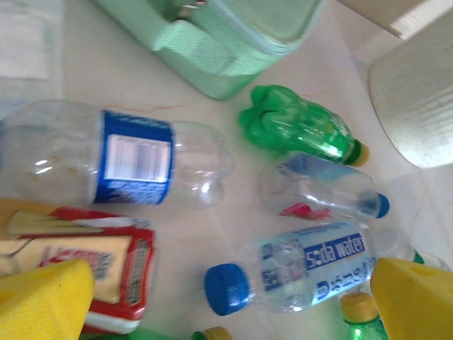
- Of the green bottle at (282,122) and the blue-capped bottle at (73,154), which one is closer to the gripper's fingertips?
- The blue-capped bottle
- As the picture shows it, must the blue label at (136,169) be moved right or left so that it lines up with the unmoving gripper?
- Right
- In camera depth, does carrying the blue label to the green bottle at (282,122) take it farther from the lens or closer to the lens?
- Farther
